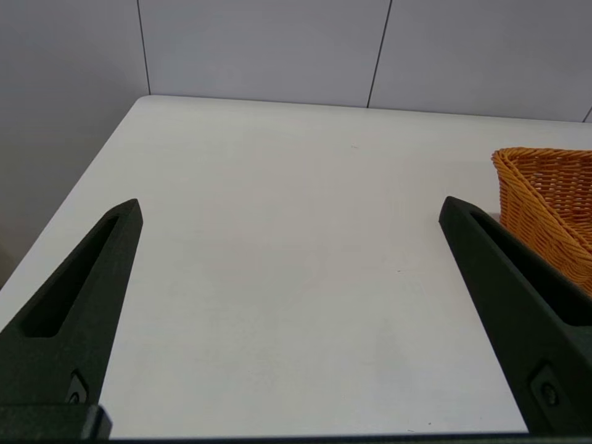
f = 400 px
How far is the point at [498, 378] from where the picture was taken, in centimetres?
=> roughly 33.6 centimetres
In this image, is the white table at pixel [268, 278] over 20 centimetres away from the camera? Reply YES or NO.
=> YES
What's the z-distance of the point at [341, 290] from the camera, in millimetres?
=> roughly 388 millimetres
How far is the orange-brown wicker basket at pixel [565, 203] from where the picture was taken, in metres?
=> roughly 0.490 metres
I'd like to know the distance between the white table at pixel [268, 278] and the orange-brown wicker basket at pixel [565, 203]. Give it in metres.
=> roughly 0.368 metres
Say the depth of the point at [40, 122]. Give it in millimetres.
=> roughly 720 millimetres
